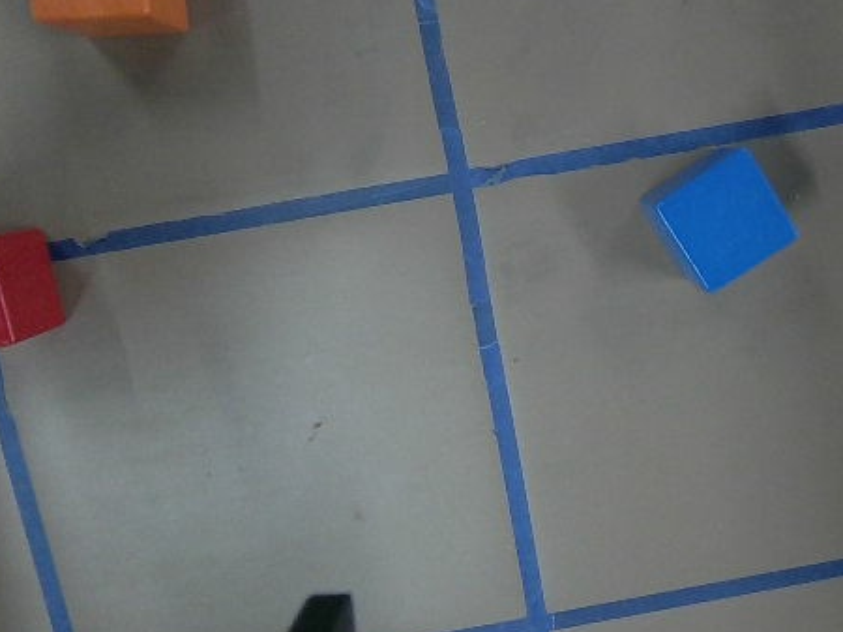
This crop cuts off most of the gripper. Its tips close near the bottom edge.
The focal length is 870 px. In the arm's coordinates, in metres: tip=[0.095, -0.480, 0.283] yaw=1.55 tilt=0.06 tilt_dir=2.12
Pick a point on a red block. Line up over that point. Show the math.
Red block: at (2, 285)
Going straight down, the gripper lands at: (547, 362)
Error right in the picture: about -0.241 m
Error up in the picture: about 0.050 m
Picture right, in the arm's axes = (cos(yaw), sin(yaw)) = (cos(1.55), sin(1.55)) = (0.021, 1.000)
Picture up, in the arm's axes = (-sin(yaw), cos(yaw)) = (-1.000, 0.021)
Move = error right * picture right + error up * picture up = -0.241 * (0.021, 1.000) + 0.050 * (-1.000, 0.021) = (-0.055, -0.240) m
Target = tip + move = (0.095, -0.480) + (-0.055, -0.240) = (0.040, -0.720) m
Distance to move = sqrt((-0.055)^2 + (-0.240)^2) = 0.246 m
Lined up before moving (within 0.02 m)? 0.246 >= 0.02, so no
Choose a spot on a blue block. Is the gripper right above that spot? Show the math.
Blue block: at (718, 214)
Going straight down, the gripper lands at: (547, 362)
Error right in the picture: about 0.076 m
Error up in the picture: about 0.074 m
Picture right, in the arm's axes = (cos(yaw), sin(yaw)) = (cos(1.55), sin(1.55)) = (0.021, 1.000)
Picture up, in the arm's axes = (-sin(yaw), cos(yaw)) = (-1.000, 0.021)
Move = error right * picture right + error up * picture up = 0.076 * (0.021, 1.000) + 0.074 * (-1.000, 0.021) = (-0.072, 0.078) m
Target = tip + move = (0.095, -0.480) + (-0.072, 0.078) = (0.023, -0.402) m
Distance to move = sqrt((-0.072)^2 + 0.078^2) = 0.106 m
Lined up (within 0.02 m)? 0.106 >= 0.02, so no
